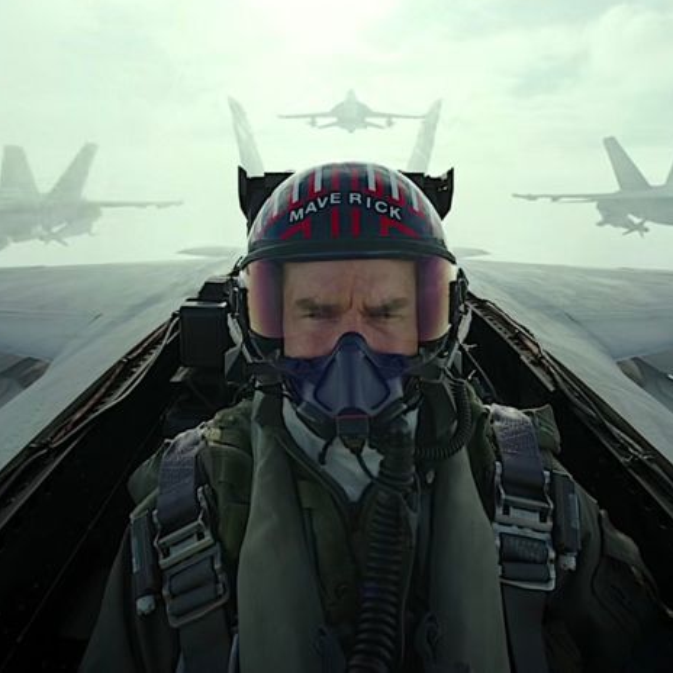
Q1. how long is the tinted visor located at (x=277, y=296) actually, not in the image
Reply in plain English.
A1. Around 252mm long.

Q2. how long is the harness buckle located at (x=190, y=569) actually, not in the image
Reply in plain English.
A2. Around 137mm long.

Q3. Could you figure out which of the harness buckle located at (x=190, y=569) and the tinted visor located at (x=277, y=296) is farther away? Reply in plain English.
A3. The tinted visor is more distant.

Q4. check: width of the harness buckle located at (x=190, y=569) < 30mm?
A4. no

